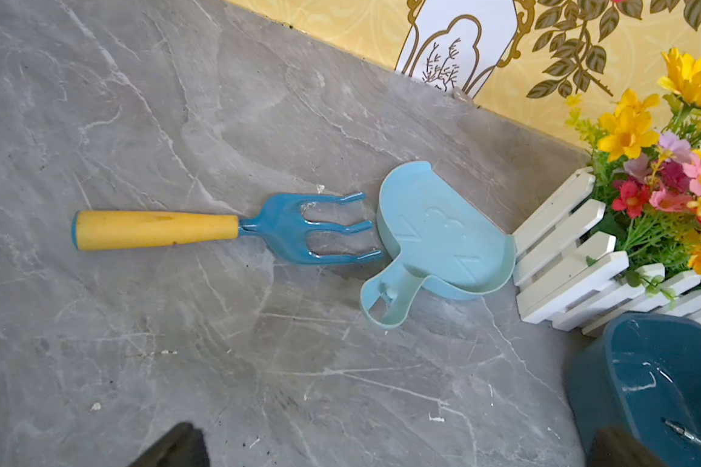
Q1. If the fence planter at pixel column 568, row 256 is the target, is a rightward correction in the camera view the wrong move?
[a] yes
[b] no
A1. b

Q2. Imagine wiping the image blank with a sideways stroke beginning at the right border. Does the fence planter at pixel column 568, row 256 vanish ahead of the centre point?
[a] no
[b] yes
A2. b

